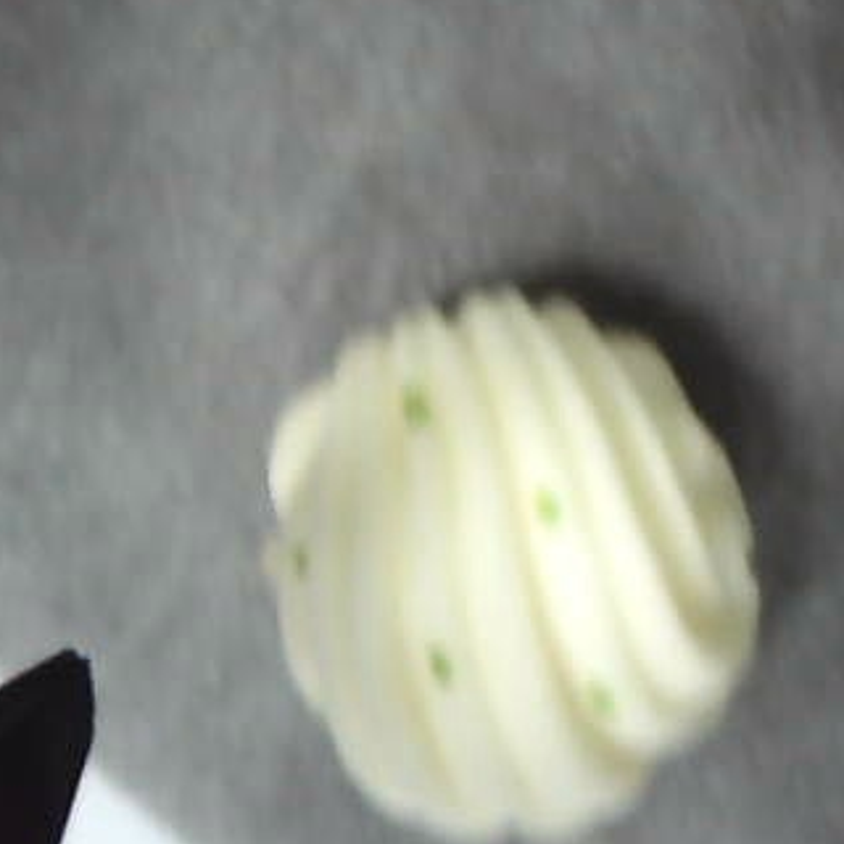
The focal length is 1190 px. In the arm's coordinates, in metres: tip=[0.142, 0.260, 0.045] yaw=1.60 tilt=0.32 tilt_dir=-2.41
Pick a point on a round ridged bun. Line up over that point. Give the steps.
Round ridged bun: pixel (515, 568)
Going straight down, the gripper lands at: (518, 688)
Error right in the picture ≈ 0.000 m
Error up in the picture ≈ 0.014 m
Picture right, in the arm's axes = (cos(yaw), sin(yaw)) = (cos(1.60), sin(1.60)) = (-0.029, 1.000)
Picture up, in the arm's axes = (-sin(yaw), cos(yaw)) = (-1.000, -0.029)
Move = error right * picture right + error up * picture up = 0.000 * (-0.029, 1.000) + 0.014 * (-1.000, -0.029) = (-0.014, 0.000) m
Goal = tip + move = (0.142, 0.260) + (-0.014, 0.000) = (0.128, 0.260) m
Length of the move = sqrt((-0.014)^2 + 0.000^2) = 0.014 m
Lined up before moving (within 0.02 m)? 0.014 < 0.02, so yes
